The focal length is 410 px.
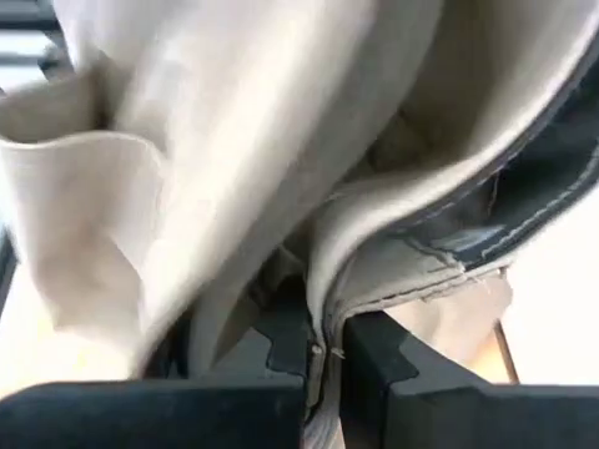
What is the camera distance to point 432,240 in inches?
3.56

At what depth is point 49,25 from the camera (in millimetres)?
433

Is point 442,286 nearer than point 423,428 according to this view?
No

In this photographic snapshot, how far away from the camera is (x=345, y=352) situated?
0.261 feet

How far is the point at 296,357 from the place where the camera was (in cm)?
6.5

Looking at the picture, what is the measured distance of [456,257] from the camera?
0.09m

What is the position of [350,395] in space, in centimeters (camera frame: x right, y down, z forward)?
(0.9, 3.3, 7.7)

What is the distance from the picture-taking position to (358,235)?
7.9 cm

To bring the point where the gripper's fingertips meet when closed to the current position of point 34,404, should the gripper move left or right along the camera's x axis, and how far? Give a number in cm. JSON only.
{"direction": "left", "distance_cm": 2.9}

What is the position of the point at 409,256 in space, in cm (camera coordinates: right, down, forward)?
(2.4, 0.7, 8.8)

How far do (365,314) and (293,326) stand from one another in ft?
0.05

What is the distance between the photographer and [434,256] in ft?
0.29

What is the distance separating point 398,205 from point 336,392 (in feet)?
0.13

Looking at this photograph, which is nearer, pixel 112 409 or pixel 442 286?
pixel 112 409

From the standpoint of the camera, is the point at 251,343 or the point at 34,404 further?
the point at 251,343

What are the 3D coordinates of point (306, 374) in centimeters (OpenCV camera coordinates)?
(0.1, 2.3, 6.2)

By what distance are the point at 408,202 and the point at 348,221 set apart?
1.2 cm

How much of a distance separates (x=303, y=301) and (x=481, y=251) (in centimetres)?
3.9

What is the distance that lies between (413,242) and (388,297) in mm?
14

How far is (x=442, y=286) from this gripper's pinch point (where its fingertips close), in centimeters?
3.5

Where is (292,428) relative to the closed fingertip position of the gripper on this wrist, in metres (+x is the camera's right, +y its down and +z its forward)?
(-0.006, -0.001, -0.073)

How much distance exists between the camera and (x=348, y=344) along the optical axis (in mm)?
77

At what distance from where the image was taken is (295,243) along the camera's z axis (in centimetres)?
9.4

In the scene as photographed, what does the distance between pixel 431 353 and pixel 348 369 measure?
17 millimetres
